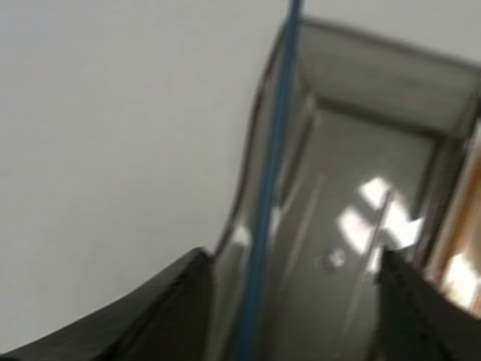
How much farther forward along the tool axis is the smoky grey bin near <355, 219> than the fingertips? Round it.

About 8 cm, forward only.

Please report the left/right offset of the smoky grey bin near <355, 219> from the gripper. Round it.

Maybe 2 cm right.

